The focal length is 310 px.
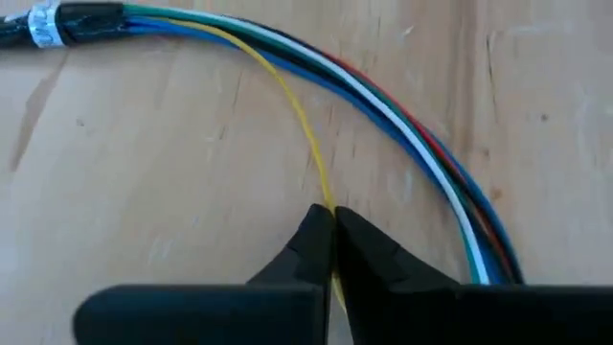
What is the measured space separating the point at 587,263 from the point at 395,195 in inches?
2.75

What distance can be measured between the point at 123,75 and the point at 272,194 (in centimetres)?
7.7

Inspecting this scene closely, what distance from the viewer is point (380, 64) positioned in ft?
0.424

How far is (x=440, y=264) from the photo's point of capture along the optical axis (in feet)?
0.346

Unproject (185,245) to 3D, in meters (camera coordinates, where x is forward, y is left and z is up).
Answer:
(0.104, 0.040, -0.025)

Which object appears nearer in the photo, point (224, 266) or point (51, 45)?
point (224, 266)

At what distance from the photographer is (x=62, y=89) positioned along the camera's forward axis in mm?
120

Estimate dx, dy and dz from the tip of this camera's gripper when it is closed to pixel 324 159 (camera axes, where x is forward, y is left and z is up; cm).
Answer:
(0.6, 0.4, 2.3)

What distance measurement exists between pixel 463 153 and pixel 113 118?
0.134 metres

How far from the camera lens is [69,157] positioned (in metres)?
0.112

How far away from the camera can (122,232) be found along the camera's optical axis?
10.5 cm

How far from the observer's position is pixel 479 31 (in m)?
0.137

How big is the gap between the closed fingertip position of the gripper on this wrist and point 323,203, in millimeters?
8

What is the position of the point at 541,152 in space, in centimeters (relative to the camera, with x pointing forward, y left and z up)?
(12.0, -9.2, 0.7)

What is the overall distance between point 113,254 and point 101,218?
14 mm

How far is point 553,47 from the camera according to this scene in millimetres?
135

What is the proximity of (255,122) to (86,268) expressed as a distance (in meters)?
0.075

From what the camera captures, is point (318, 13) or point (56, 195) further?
point (318, 13)

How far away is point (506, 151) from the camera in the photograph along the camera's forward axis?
119 millimetres

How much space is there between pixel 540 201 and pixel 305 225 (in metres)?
0.091

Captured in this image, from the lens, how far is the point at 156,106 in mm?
119

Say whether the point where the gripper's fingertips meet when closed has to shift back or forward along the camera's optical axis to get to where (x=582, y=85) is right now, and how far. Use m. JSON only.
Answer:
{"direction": "forward", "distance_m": 0.020}

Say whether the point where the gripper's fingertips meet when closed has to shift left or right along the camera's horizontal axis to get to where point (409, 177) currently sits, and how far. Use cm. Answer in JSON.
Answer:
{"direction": "right", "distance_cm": 2.8}

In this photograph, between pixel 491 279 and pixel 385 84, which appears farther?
pixel 385 84

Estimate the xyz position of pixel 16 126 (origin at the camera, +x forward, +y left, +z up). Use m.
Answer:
(0.116, 0.109, 0.017)
